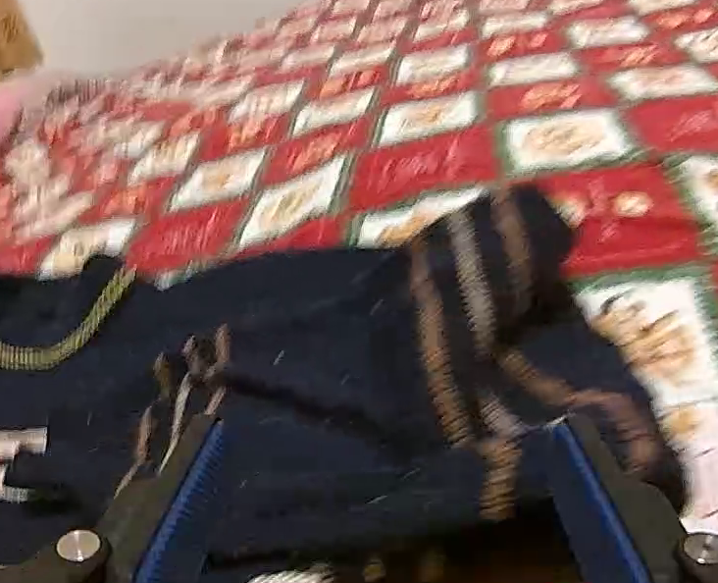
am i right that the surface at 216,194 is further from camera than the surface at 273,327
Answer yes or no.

yes

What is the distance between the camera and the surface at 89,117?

roughly 969 mm

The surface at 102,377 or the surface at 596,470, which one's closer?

the surface at 596,470

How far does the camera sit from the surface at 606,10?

roughly 622 mm

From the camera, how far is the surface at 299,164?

roughly 486 mm

